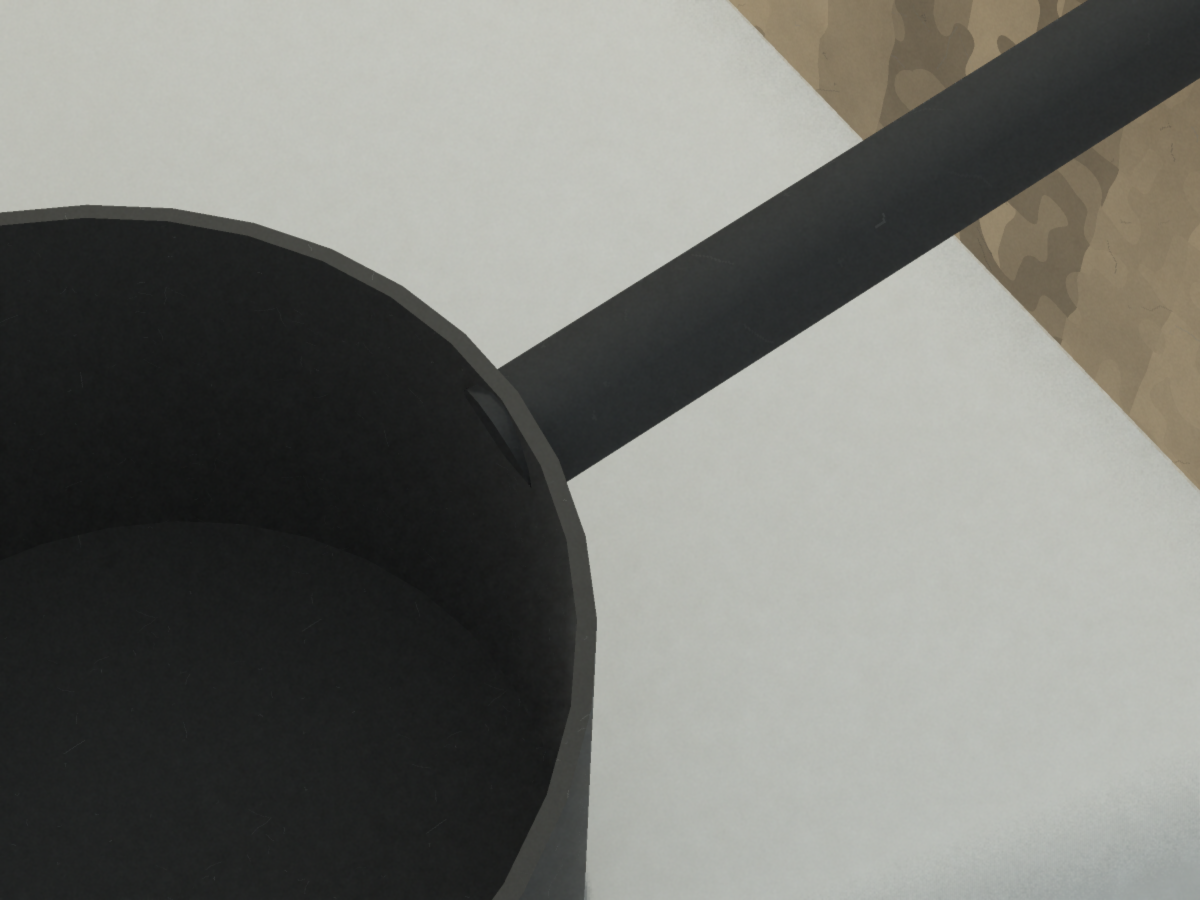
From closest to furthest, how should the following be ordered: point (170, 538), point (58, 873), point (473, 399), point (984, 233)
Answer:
point (473, 399) < point (58, 873) < point (170, 538) < point (984, 233)

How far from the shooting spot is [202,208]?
0.474 metres

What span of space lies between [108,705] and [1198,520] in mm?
225

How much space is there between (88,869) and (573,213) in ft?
0.615

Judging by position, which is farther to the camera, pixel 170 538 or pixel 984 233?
pixel 984 233

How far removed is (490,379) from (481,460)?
0.080 feet

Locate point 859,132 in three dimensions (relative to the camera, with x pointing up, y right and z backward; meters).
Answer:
(0.106, 0.087, -0.679)

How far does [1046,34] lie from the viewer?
344mm

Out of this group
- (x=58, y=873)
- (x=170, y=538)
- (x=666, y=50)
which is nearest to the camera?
(x=58, y=873)

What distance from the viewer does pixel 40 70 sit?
1.643 feet

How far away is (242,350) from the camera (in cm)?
37.0

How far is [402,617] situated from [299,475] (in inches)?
1.39

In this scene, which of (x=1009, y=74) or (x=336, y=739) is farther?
(x=336, y=739)

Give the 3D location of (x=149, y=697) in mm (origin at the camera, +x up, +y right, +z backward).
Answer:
(-48, -88, -396)

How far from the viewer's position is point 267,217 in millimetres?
473

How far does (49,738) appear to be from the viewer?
390 mm

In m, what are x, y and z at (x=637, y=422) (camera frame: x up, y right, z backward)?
(0.004, 0.006, -0.330)

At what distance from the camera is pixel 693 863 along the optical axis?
0.380 m

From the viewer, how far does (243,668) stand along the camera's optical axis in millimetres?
399

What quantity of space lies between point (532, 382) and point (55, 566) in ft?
0.450

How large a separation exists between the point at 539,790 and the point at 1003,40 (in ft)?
0.976

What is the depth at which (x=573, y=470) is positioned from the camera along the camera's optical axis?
0.330 metres
